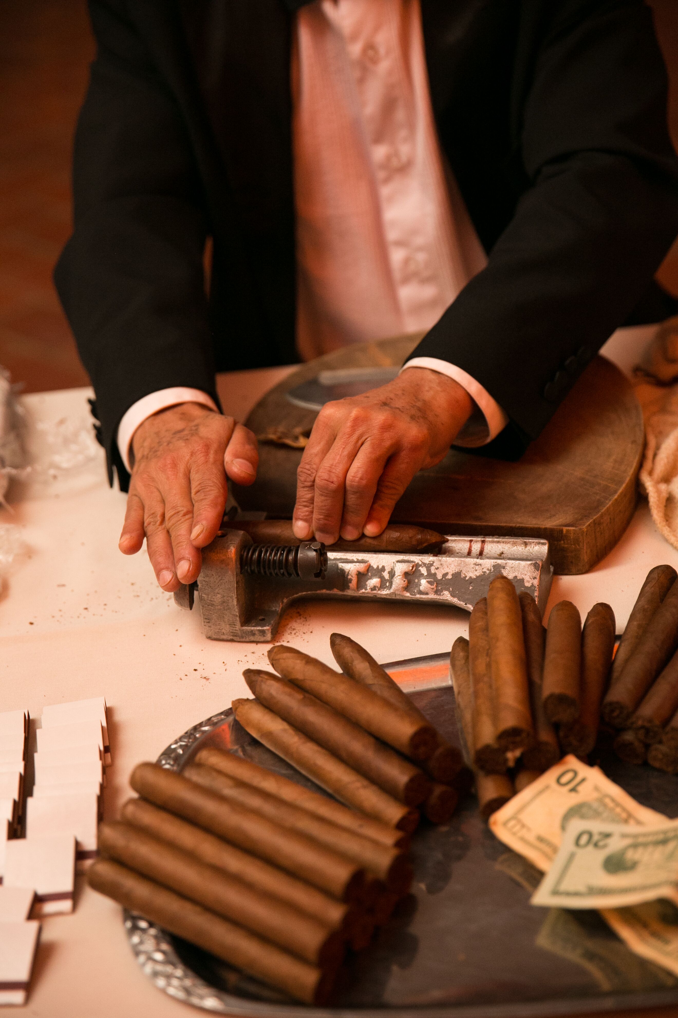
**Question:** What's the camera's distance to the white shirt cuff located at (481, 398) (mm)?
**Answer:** Looks like 999mm.

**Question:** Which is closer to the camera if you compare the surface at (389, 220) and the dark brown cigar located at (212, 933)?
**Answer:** Should be the dark brown cigar located at (212, 933).

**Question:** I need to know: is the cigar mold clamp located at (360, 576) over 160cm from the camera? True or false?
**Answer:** false

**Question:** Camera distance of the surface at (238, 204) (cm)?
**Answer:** About 129.3cm.

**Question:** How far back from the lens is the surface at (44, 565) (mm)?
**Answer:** Roughly 1049mm from the viewpoint.

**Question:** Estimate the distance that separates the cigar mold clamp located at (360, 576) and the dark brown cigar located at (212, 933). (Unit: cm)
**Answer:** That's roughly 32.0cm.

